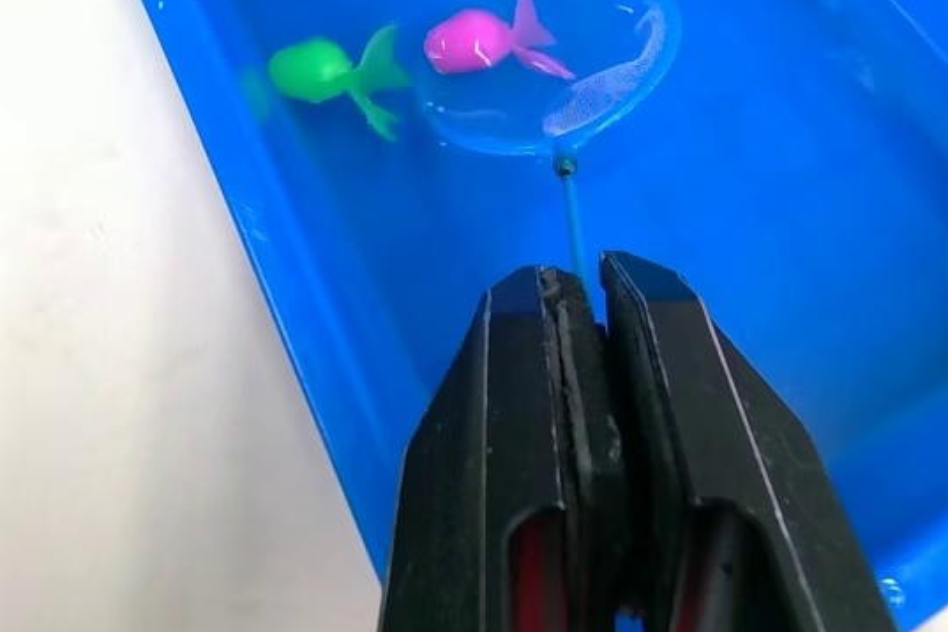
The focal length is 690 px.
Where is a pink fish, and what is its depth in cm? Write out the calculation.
Position in the image: (474, 41)
Endpoints: (438, 71), (548, 34)
Apparent size = sqrt((548 - 438)^2 + (71 - 34)^2) = 116 px
Real size: about 3.2 cm
Depth = focal length * real size / apparent size = 690 * 3.2 / 116 = 19.0 cm
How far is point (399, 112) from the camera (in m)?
0.182
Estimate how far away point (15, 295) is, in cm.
17.5
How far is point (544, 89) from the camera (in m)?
0.183
